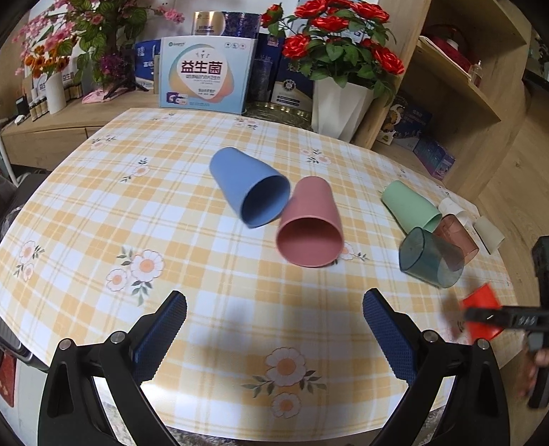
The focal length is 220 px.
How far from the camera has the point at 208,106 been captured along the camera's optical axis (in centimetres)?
55.6

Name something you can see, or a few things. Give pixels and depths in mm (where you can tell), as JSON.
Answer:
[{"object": "brown clear cup", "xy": [456, 234]}, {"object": "mint cup", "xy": [410, 205], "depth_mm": 307}, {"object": "dark teal clear cup", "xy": [429, 259]}, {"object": "pink cup", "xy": [310, 227], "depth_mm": 270}, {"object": "red cup", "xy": [480, 297]}, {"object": "blue cup", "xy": [250, 187]}]

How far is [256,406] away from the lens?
0.443 ft

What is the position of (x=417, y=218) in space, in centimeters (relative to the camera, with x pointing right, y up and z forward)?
(22.3, 0.8, 29.0)

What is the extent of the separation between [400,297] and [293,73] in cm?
72.0

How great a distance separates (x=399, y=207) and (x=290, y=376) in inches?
11.95

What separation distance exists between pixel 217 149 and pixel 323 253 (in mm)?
266

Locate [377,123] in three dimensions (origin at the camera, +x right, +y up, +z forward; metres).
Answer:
(0.259, 0.254, 0.470)

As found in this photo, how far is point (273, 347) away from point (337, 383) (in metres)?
0.073

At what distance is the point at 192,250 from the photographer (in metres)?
0.226

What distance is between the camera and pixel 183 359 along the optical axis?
0.150 meters

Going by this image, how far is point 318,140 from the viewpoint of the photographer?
0.497m

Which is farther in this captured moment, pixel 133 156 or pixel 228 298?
pixel 133 156

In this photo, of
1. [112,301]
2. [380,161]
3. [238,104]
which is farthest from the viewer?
[238,104]

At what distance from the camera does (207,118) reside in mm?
460

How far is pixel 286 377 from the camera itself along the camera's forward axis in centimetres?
15.8

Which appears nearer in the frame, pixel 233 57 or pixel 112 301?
pixel 112 301

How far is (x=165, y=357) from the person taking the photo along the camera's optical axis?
0.479ft
